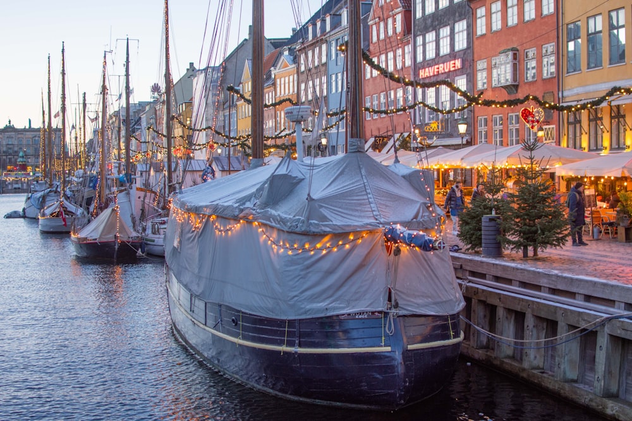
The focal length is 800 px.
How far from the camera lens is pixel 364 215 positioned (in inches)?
527

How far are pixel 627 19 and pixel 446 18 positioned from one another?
1806 centimetres

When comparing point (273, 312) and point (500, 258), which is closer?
point (273, 312)

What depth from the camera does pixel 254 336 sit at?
544 inches

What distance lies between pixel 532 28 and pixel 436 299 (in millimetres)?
30195

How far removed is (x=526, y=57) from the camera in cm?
4100

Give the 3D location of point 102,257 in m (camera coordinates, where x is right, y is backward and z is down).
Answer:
(-10.14, -38.09, 2.22)

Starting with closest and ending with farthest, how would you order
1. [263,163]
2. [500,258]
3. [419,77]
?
[500,258], [263,163], [419,77]

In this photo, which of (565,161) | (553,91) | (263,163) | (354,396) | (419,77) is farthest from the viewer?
(419,77)

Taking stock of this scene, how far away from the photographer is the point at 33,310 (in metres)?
24.5

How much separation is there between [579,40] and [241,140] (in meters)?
25.1

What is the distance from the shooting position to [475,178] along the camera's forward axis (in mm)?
43938

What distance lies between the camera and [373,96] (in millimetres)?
62000

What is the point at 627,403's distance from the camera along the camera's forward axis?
12.4 meters

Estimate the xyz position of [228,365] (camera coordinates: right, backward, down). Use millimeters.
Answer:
(-1681, -15391, 2985)

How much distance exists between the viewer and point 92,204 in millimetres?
61781

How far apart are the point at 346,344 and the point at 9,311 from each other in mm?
15478

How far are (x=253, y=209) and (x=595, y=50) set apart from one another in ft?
83.2

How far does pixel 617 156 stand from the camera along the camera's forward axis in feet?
75.6

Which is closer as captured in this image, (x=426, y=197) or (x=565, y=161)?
(x=426, y=197)

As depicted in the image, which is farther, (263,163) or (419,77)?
(419,77)

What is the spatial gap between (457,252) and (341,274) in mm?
7528

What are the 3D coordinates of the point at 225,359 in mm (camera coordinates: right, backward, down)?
(-1728, -15383, 2863)
